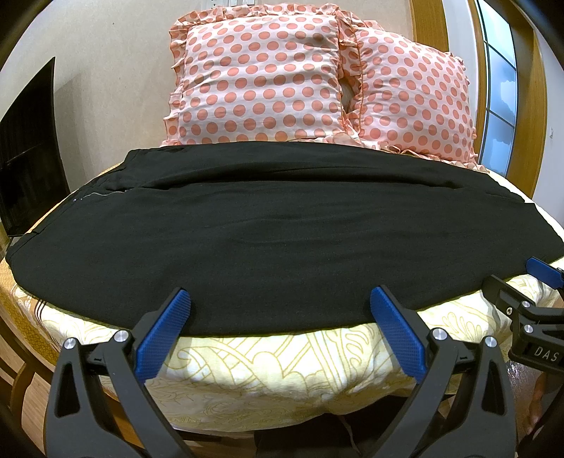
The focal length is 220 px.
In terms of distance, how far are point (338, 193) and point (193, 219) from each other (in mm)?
150

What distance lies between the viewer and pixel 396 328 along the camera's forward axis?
7.9cm

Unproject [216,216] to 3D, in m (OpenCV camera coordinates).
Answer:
(-0.058, -0.013, 0.187)

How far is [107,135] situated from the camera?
53.4 centimetres

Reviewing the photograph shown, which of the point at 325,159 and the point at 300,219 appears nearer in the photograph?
the point at 300,219

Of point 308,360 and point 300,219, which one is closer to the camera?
point 308,360

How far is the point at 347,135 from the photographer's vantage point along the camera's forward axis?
42.7 cm

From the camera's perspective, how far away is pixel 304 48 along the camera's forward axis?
38.3 cm

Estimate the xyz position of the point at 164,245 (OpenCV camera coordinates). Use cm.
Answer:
(-8.9, 1.1, 15.0)

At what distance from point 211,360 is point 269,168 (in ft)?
0.718

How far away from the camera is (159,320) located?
7.8cm

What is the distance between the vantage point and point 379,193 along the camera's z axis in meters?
0.228

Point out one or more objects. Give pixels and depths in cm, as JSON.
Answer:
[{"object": "bed", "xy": [282, 365], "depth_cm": 8.5}, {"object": "black pants", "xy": [282, 243], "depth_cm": 15.3}]

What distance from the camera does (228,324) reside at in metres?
0.100

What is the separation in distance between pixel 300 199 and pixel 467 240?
0.177 meters

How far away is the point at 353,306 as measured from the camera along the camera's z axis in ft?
0.357

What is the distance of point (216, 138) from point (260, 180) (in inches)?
10.91

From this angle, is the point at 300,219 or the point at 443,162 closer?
the point at 300,219
